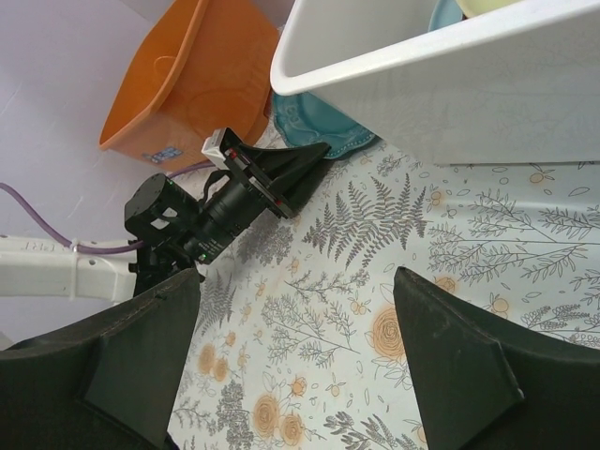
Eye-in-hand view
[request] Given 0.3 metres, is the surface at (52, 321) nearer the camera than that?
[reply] no
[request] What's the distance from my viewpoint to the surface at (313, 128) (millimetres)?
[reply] 474 millimetres
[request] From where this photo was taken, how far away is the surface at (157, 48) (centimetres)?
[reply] 78.2 centimetres
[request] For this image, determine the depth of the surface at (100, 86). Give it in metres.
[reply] 0.821 metres
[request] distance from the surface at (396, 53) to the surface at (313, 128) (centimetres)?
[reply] 31.3 centimetres
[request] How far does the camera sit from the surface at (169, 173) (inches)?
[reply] 34.2 inches
